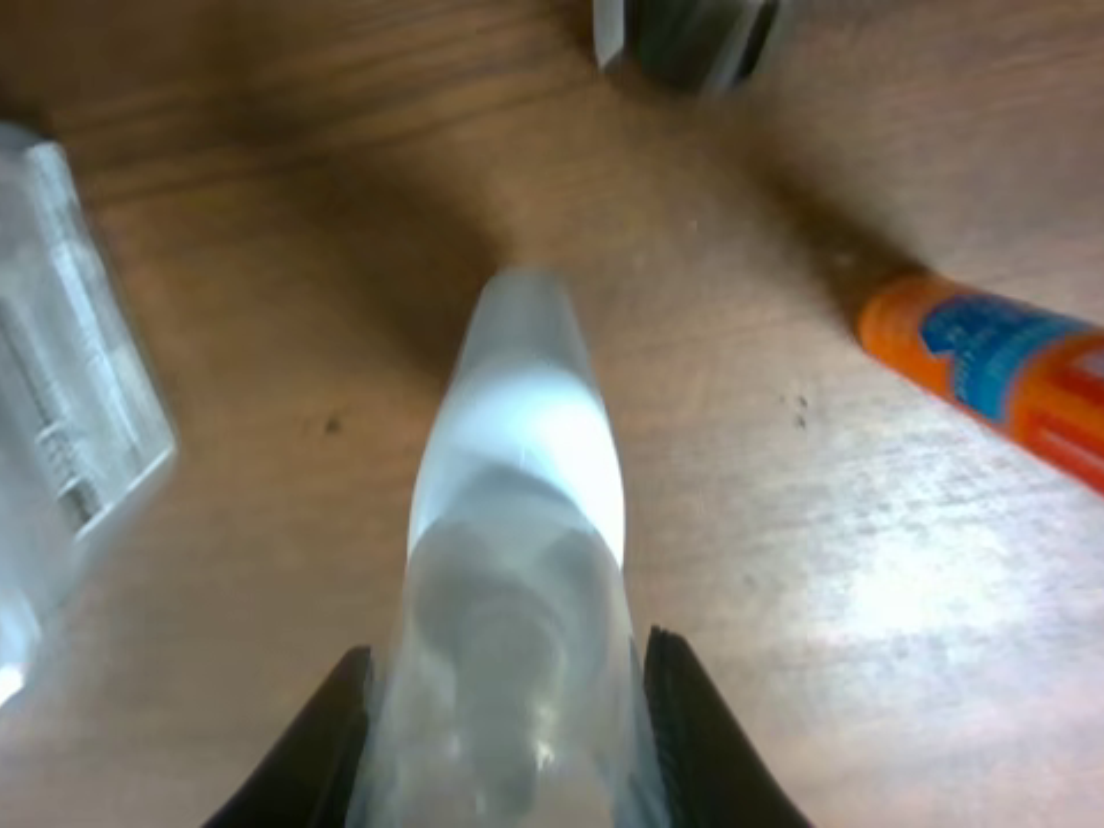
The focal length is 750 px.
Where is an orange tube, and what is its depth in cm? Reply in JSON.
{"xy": [1086, 392], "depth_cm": 13.0}
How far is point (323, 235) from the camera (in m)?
0.215
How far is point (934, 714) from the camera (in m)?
0.255
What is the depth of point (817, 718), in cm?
25.9
